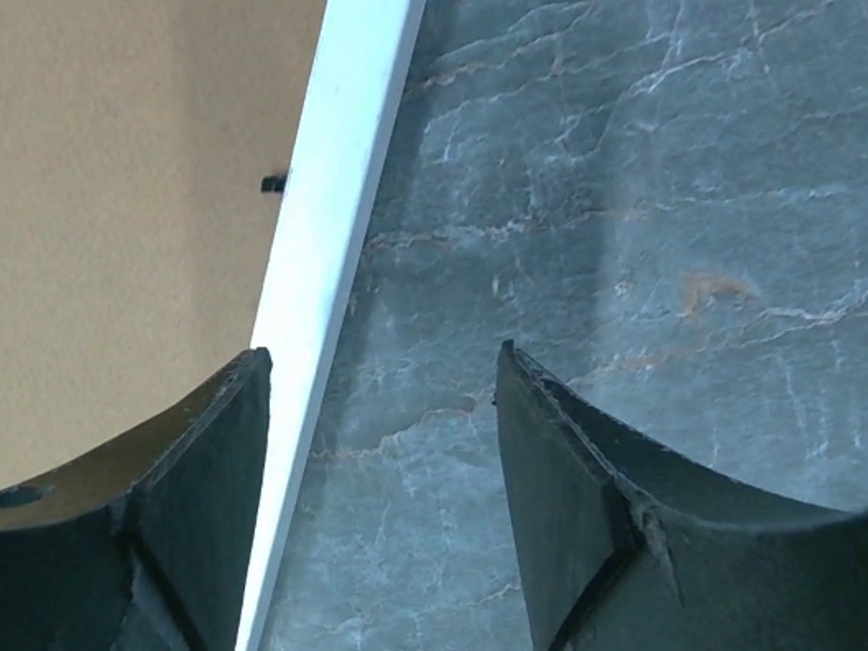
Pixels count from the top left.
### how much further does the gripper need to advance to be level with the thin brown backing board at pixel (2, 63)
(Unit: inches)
3in.

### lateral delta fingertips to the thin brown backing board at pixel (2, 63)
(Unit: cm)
Left by 10cm.

